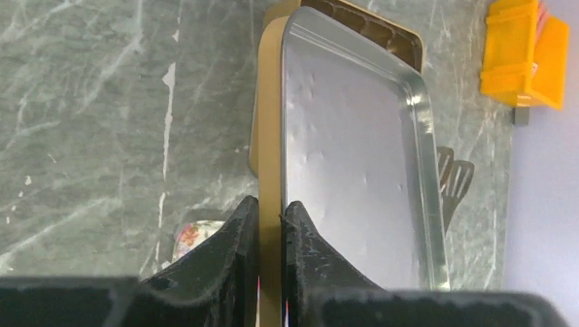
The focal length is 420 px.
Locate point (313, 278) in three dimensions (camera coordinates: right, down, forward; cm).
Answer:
(0.5, 2.2, 8.0)

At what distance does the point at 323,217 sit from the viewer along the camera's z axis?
0.192 metres

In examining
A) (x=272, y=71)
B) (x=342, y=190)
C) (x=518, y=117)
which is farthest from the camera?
(x=518, y=117)

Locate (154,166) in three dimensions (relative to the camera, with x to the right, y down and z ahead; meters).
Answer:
(-0.115, 0.002, 0.360)

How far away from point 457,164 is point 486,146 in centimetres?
8.7

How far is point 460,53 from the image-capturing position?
61.8 cm

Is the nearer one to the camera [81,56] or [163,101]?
[81,56]

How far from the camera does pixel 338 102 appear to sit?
8.57 inches

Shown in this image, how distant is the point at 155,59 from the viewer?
356 mm

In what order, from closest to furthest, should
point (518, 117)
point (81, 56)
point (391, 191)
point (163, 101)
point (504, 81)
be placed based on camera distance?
point (391, 191), point (81, 56), point (163, 101), point (504, 81), point (518, 117)

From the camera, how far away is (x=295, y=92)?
18.8cm

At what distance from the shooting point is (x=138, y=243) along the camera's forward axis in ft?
1.160

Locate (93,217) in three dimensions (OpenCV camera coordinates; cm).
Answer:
(-15.5, 4.3, 33.3)

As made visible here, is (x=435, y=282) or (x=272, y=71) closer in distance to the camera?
(x=272, y=71)

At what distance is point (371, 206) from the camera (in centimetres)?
23.2

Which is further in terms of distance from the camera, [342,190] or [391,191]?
[391,191]

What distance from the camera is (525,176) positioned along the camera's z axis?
0.748m

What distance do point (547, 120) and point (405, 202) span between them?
603 mm

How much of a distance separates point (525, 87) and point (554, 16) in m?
0.249

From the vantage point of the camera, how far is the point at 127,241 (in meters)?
0.348

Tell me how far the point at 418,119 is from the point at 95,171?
24.8 cm

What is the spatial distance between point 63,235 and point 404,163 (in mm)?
258

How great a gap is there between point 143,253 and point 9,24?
0.657ft
